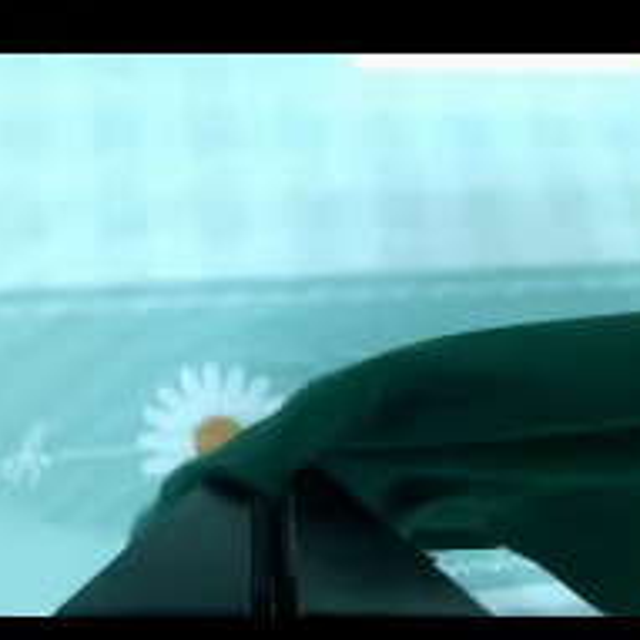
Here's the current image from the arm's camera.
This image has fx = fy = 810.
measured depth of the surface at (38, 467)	22.0 inches.
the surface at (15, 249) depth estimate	23.8 inches.
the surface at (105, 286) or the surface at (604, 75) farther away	The surface at (604, 75).
